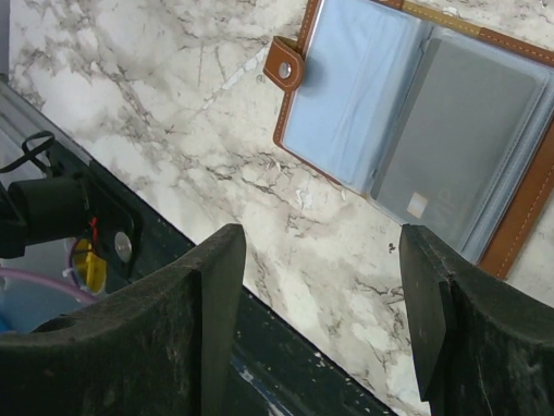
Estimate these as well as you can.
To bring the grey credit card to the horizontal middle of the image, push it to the left.
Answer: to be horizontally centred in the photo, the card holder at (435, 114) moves left.
